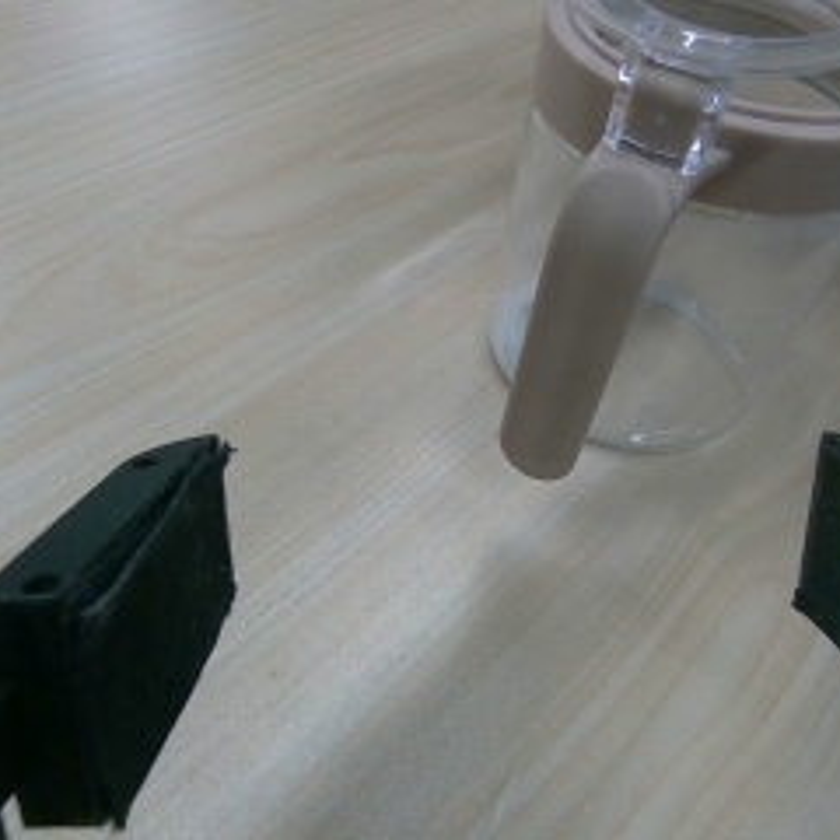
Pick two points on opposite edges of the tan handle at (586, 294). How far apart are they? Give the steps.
Actual size ≈ 1.7 cm
Edge pixels: (542, 273), (630, 316)
Size in the image = √((630 - 542)² + (316 - 273)²) = 98 px
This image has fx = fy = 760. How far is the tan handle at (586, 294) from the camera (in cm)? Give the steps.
Distance = focal length × actual size / size in the image = 760 × 1.7 / 98 = 13.2 cm
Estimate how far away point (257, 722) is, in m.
0.15
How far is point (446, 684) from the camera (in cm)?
15.5
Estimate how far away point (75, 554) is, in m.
0.07
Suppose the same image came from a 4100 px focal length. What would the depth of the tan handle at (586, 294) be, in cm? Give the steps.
Distance = focal length × actual size / size in the image = 4100 × 1.7 / 98 = 71.1 cm
